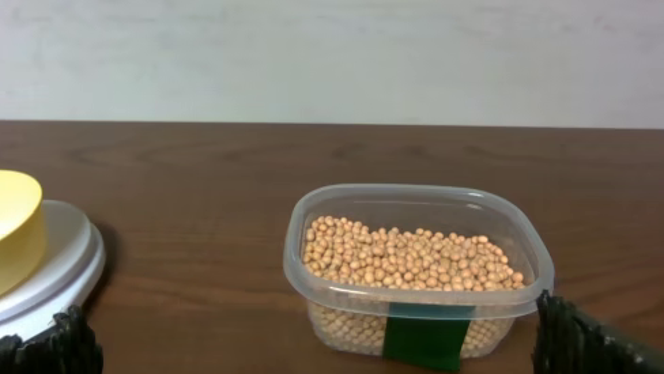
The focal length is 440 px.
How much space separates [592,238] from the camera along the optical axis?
0.41 meters

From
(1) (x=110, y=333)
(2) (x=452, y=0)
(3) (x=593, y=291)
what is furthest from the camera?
(2) (x=452, y=0)

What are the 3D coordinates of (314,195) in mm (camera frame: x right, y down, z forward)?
(-13, 6, 321)

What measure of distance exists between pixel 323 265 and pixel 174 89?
0.42 metres

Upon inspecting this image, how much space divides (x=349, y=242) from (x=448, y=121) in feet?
1.20

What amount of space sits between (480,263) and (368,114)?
1.149ft

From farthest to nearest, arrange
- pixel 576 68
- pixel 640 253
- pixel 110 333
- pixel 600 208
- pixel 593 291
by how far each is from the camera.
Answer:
pixel 576 68 → pixel 600 208 → pixel 640 253 → pixel 593 291 → pixel 110 333

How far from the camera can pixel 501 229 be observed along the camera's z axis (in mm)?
315

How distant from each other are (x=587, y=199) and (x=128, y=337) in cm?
44.4

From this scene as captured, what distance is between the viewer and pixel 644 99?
0.60m

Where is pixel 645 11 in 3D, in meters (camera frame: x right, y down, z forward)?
(0.371, -0.208, 0.545)

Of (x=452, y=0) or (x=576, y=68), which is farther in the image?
(x=576, y=68)

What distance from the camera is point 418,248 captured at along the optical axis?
1.013 ft

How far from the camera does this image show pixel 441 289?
0.27m

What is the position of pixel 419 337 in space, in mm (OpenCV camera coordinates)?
(52, 90, 264)

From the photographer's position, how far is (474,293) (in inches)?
9.55

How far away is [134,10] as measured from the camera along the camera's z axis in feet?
1.77

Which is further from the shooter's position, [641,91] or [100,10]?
[641,91]

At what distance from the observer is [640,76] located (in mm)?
585

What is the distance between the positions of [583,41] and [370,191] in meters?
0.41

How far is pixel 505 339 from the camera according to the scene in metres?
0.31

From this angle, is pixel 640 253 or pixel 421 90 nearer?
pixel 640 253

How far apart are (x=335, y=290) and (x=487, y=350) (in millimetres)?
117
